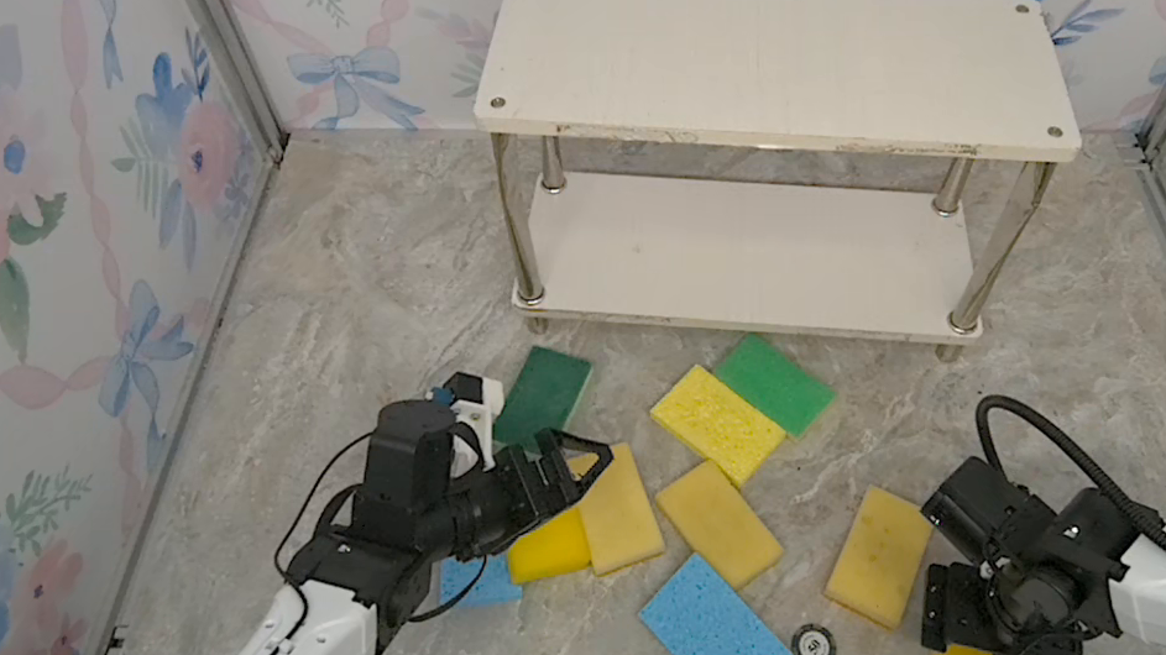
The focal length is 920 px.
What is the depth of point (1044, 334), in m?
1.045
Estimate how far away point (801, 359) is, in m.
1.017
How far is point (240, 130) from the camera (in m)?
1.203
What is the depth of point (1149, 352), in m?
1.031
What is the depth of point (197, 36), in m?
1.085
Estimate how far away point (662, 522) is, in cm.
89.3
